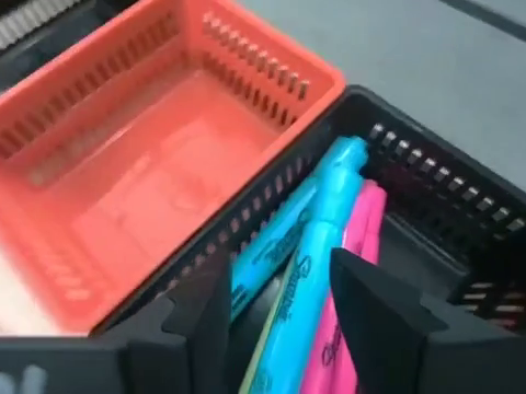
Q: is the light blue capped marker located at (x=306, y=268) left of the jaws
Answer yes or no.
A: No
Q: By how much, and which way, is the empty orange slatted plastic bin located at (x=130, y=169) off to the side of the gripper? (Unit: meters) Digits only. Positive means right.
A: -0.078
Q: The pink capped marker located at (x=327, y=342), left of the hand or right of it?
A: right
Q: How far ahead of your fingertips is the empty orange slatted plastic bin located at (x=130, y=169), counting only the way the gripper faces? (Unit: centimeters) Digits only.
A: 10.4
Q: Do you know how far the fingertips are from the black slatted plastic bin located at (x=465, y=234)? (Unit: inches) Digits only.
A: 4.2
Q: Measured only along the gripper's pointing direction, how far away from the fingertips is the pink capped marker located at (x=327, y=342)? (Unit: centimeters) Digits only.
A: 1.5
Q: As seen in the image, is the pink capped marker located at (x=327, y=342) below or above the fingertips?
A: Below
